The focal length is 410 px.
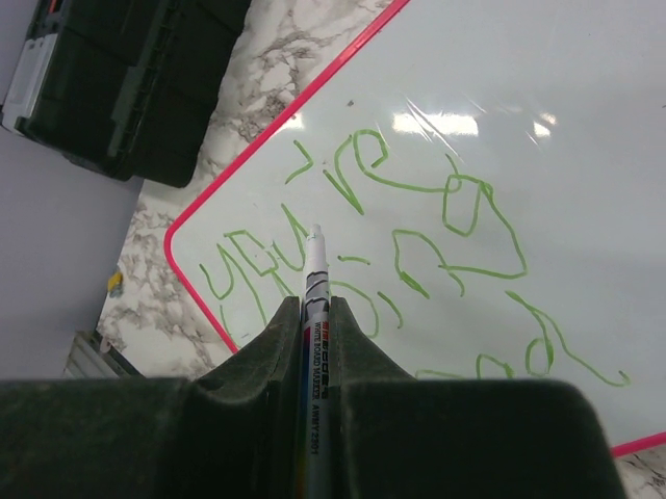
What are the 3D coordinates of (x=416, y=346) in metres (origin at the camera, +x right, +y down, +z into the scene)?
(0.052, 0.061, 0.260)

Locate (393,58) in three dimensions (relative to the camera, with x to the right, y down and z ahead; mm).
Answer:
(31, -104, 219)

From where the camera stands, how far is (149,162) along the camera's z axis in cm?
54.8

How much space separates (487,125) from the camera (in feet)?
0.696

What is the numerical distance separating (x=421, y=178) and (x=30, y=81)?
511mm

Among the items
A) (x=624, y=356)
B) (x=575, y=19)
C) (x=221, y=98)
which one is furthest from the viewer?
(x=221, y=98)

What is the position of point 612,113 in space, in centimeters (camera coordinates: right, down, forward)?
(13.1, -6.6, 19.2)

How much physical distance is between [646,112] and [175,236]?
0.972 ft

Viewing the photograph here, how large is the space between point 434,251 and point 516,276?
1.85 inches

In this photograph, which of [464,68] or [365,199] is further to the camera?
[365,199]

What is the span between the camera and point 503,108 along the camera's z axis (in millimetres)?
208

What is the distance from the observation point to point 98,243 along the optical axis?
725 millimetres

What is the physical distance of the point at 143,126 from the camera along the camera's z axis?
51.7cm

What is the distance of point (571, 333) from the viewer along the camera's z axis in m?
0.224

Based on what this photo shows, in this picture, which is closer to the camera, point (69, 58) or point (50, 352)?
point (69, 58)

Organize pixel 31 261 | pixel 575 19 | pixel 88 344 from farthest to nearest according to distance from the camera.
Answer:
pixel 88 344
pixel 31 261
pixel 575 19

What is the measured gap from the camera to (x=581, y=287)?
216 mm

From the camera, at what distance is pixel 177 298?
1.880 ft

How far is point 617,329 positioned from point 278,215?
0.207m

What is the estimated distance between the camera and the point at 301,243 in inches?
10.66

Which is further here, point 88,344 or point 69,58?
point 88,344

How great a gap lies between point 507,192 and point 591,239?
0.048 m

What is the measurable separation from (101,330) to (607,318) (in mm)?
729
